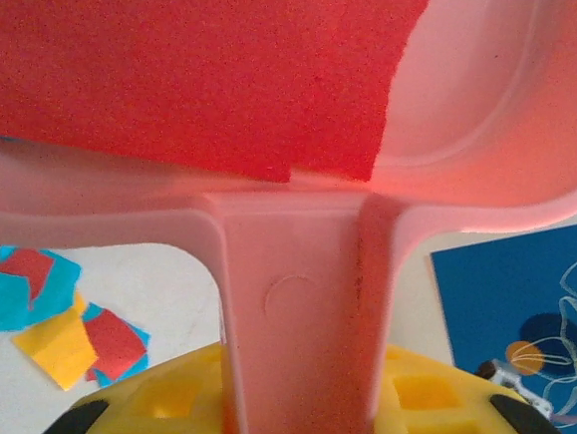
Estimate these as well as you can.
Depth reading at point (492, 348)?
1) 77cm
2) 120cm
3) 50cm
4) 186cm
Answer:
1)
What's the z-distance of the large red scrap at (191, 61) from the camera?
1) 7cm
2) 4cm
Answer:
1)
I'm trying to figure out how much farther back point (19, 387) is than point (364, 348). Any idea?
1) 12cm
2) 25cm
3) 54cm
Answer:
2)
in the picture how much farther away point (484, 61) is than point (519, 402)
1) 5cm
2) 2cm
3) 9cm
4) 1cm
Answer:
2)
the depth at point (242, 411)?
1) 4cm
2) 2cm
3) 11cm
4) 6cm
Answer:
4)
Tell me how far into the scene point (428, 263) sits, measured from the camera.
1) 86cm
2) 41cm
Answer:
1)
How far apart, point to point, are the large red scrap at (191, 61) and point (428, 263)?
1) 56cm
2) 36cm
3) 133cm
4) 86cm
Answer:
4)
